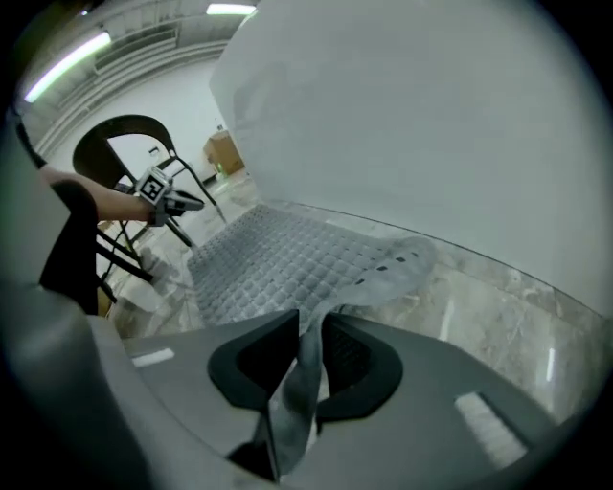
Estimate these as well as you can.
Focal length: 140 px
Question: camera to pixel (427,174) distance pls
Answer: 18.9 cm

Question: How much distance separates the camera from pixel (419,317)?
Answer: 16.1 cm

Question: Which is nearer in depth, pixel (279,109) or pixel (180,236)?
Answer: pixel (279,109)

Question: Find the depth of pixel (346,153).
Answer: 27.1 cm

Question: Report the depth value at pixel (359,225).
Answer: 33.6 cm

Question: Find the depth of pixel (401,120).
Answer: 16.3 cm

